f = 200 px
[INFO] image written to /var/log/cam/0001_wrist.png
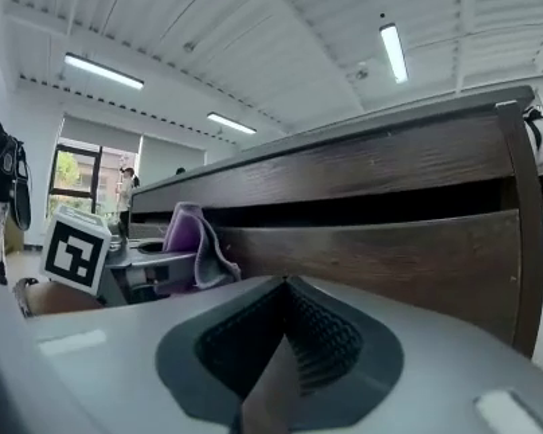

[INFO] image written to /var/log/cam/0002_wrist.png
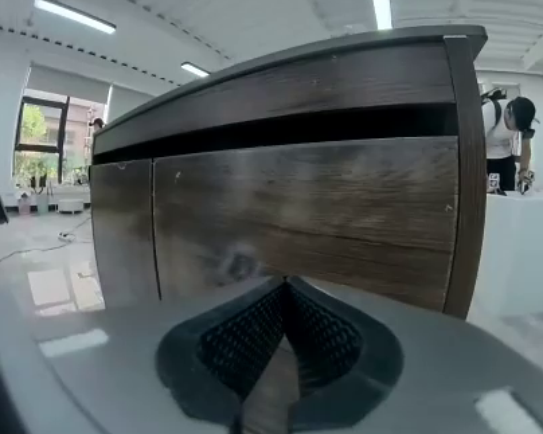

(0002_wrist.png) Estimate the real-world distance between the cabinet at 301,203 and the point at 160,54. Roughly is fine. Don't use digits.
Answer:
Fifteen feet.
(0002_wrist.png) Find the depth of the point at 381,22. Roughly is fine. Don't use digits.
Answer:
Five feet.
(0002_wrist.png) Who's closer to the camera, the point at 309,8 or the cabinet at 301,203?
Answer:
The cabinet at 301,203.
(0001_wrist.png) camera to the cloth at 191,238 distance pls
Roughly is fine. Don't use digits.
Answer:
One foot.
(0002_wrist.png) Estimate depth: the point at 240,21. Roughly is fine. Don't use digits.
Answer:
Seven feet.
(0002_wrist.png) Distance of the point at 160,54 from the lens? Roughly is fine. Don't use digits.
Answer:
Nine feet.
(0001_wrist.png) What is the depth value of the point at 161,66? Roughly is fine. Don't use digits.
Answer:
Seven feet.
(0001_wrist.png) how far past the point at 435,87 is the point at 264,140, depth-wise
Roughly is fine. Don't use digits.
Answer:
Eight feet.
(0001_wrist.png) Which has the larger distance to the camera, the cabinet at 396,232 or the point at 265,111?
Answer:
The point at 265,111.
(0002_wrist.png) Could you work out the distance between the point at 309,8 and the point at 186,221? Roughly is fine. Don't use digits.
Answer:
Nine feet.
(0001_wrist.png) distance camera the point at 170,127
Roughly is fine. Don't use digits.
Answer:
Fourteen feet.
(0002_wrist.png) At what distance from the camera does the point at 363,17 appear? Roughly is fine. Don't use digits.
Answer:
Six feet.
